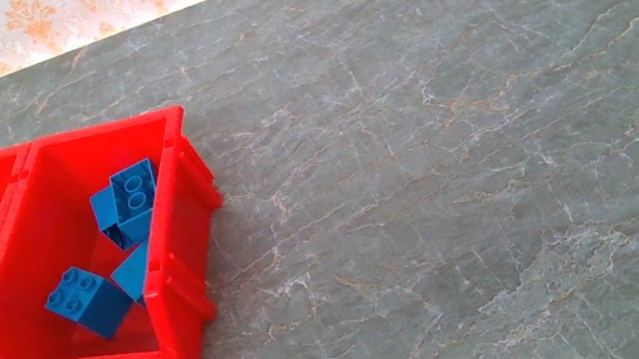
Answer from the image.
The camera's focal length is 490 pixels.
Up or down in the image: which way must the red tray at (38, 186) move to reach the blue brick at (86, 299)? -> down
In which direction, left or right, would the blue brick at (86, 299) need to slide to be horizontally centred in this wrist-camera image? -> right
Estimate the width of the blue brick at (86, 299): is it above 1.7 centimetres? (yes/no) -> yes
